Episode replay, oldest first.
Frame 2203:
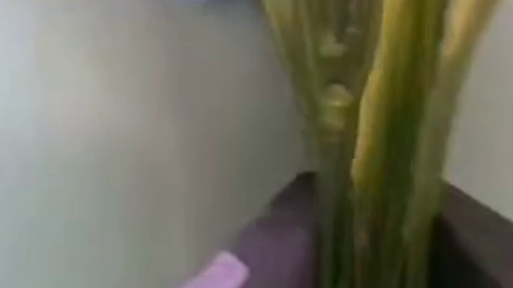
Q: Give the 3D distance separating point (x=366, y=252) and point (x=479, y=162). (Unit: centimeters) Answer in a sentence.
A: The 3D distance between point (x=366, y=252) and point (x=479, y=162) comes to 3.6cm.
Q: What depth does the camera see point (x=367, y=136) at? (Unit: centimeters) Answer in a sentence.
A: The depth of point (x=367, y=136) is 9.0cm.
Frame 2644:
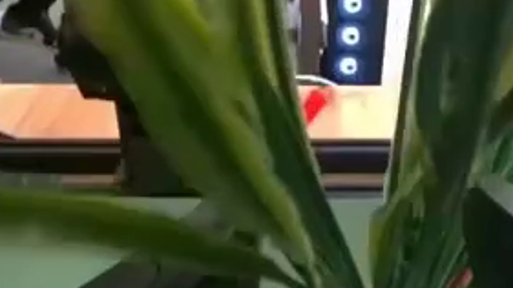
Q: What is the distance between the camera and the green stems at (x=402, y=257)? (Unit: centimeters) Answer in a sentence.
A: Looking through the camera, the green stems at (x=402, y=257) are about 11.6cm away.
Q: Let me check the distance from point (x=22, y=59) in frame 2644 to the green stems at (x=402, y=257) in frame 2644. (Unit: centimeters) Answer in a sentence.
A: From point (x=22, y=59) in frame 2644 to the green stems at (x=402, y=257) in frame 2644 it is 233.5cm.
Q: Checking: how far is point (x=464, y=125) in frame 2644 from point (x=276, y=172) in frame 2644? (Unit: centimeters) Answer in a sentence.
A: The vector from point (x=464, y=125) in frame 2644 to point (x=276, y=172) in frame 2644 has a length of 3.3cm.
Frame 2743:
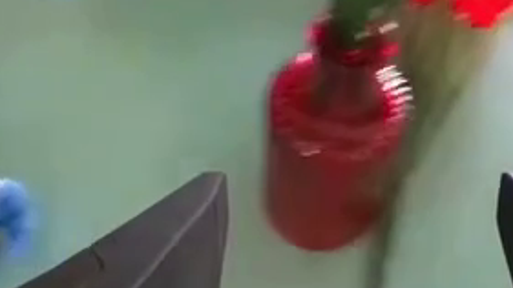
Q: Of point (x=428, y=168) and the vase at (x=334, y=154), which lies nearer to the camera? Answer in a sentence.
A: Looking at point (x=428, y=168) and the vase at (x=334, y=154), what sits nearer the lens is the vase at (x=334, y=154).
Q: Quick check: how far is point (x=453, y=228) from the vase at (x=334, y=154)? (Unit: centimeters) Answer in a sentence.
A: The real-world distance between point (x=453, y=228) and the vase at (x=334, y=154) is approximately 11.4cm.
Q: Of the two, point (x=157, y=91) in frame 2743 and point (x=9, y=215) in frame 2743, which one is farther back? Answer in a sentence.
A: Seen from the camera, of point (x=157, y=91) in frame 2743 and point (x=9, y=215) in frame 2743 the further one is point (x=157, y=91) in frame 2743.
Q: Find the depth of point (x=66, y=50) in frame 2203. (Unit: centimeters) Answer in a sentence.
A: The photo places point (x=66, y=50) in frame 2203 at a depth of 11.8cm.
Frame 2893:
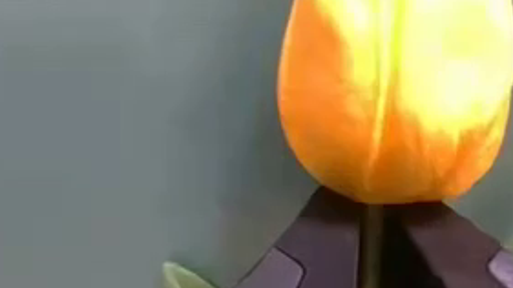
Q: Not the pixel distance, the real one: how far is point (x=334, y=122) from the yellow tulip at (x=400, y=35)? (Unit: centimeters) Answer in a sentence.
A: Measured in 3D, the distance from point (x=334, y=122) to the yellow tulip at (x=400, y=35) is 1.6cm.
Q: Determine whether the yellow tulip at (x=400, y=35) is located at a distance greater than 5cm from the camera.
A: yes
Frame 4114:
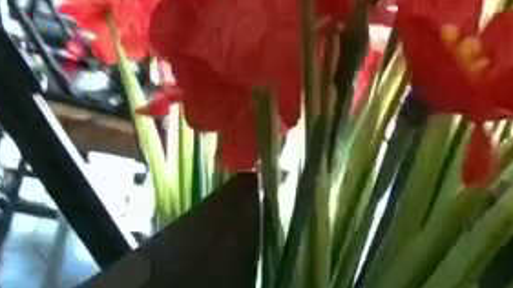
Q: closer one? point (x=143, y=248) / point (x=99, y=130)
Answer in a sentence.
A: Of point (x=99, y=130) and point (x=143, y=248), the one nearer the lens is point (x=143, y=248).
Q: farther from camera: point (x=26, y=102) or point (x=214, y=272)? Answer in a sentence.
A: Of the pair point (x=26, y=102) and point (x=214, y=272), the one farther out is point (x=26, y=102).
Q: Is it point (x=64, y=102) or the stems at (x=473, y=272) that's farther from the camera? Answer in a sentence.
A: Between point (x=64, y=102) and the stems at (x=473, y=272), the more distant from the lens is point (x=64, y=102).
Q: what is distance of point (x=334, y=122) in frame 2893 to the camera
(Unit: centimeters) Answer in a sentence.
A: The camera's distance to point (x=334, y=122) in frame 2893 comes out to 8.4cm.
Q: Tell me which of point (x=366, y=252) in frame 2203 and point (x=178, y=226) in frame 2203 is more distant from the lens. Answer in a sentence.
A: Comparing point (x=178, y=226) in frame 2203 and point (x=366, y=252) in frame 2203, the more distant object is point (x=178, y=226) in frame 2203.
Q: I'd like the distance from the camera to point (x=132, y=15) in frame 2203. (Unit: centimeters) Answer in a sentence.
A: The distance from the camera to point (x=132, y=15) in frame 2203 is 11.7cm.
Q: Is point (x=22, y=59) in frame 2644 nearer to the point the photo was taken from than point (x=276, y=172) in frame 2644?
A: no
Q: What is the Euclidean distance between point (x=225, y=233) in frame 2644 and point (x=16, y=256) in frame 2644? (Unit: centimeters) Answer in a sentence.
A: Going straight from point (x=225, y=233) in frame 2644 to point (x=16, y=256) in frame 2644 covers 34.0cm.
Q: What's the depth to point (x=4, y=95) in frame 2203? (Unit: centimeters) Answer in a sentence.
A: Relative to the camera, point (x=4, y=95) in frame 2203 sits at a depth of 11.9cm.
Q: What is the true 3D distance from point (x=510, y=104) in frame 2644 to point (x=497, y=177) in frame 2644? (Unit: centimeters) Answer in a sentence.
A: In the real scene, point (x=510, y=104) in frame 2644 and point (x=497, y=177) in frame 2644 are separated by 1.3cm, point to point.
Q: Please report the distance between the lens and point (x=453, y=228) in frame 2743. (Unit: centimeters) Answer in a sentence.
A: From the lens, point (x=453, y=228) in frame 2743 is about 29.8cm away.
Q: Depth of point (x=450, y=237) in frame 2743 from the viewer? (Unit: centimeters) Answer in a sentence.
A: Point (x=450, y=237) in frame 2743 appears at a camera distance of 29.5cm.
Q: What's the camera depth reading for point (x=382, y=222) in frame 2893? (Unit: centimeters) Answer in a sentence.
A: The distance between the lens and point (x=382, y=222) in frame 2893 is 9.1cm.
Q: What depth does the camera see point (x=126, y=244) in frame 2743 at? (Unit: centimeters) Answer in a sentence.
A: From the lens, point (x=126, y=244) in frame 2743 is about 7.8cm away.
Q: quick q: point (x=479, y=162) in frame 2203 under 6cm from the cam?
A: no
